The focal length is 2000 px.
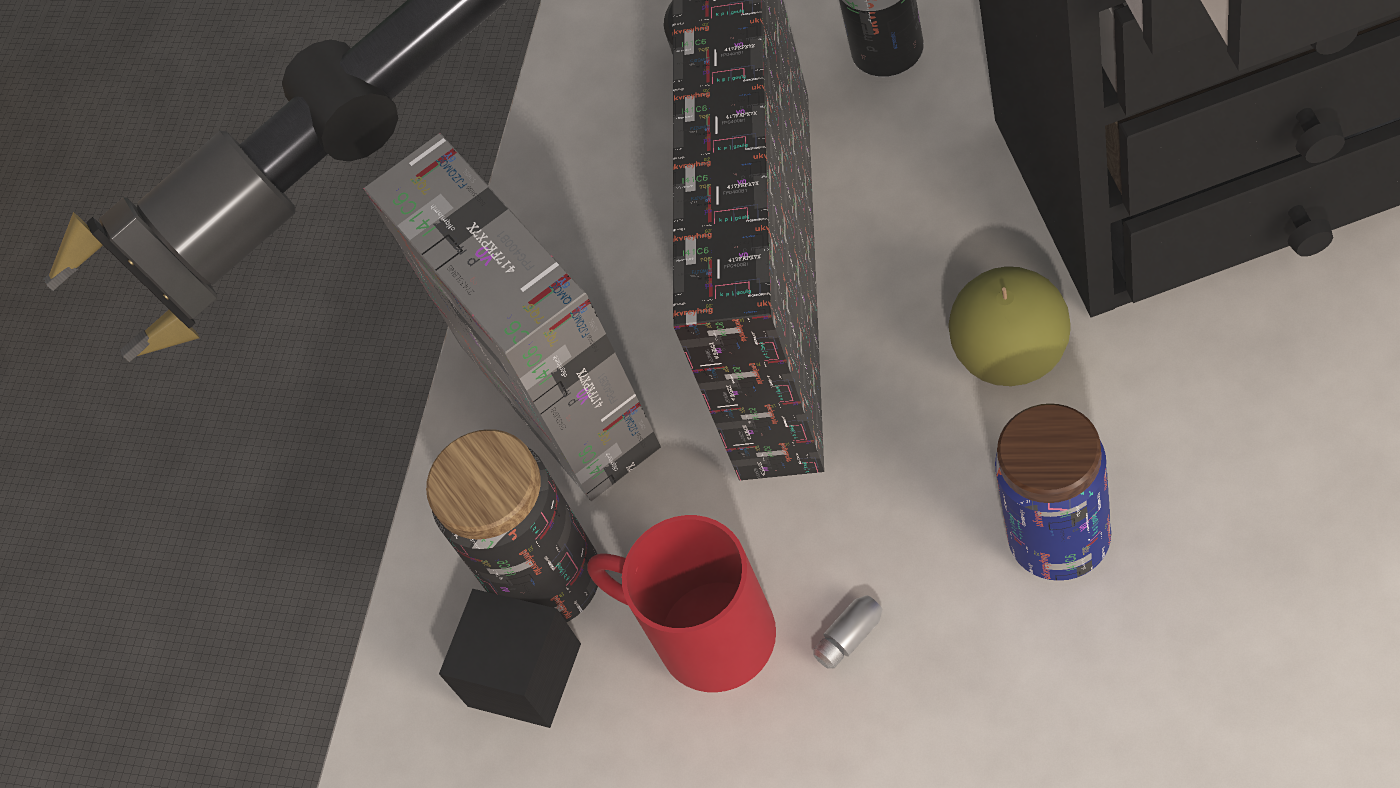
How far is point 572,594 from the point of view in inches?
49.66

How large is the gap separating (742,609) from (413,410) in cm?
102.7

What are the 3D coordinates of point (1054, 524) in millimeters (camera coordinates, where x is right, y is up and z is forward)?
(205, -76, 1157)

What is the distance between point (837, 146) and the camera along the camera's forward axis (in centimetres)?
142.6

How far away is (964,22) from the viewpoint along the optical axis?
1.456 m

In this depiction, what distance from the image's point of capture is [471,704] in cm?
126.6

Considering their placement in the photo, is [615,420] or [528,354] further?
[615,420]

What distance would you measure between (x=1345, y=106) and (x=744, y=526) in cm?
45.0

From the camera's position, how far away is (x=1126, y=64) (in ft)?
3.548

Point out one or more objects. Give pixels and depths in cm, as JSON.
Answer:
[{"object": "plug", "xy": [848, 631], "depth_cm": 122.4}, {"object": "box", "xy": [516, 314], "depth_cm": 116.9}]

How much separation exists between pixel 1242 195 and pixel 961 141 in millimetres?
241

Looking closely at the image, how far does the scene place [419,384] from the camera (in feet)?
7.070

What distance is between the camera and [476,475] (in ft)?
3.867

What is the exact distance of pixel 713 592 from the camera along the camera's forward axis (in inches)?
50.13

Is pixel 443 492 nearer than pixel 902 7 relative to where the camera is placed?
Yes

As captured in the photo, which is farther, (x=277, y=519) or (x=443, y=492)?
(x=277, y=519)

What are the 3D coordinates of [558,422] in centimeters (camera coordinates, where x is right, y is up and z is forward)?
(-8.8, -1.8, 124.0)

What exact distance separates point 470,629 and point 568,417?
144 mm
